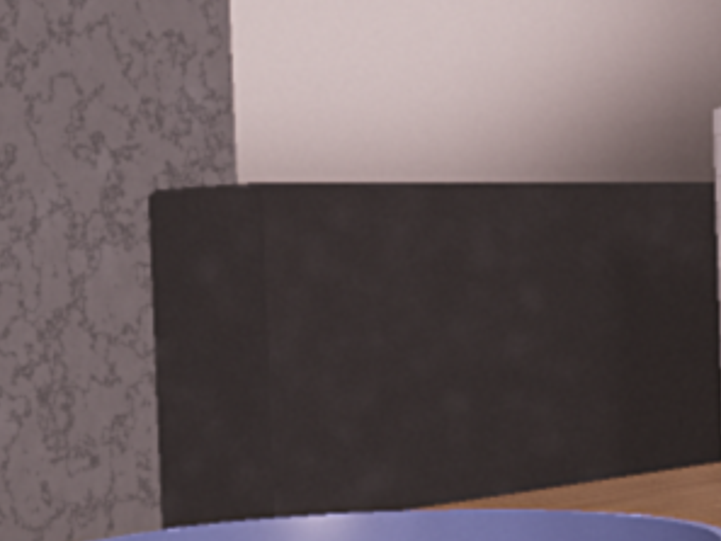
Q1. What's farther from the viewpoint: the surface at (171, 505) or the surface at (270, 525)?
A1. The surface at (171, 505).

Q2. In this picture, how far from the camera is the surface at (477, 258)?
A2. 1.56 m.

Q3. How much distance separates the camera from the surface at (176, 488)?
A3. 1.49 m.

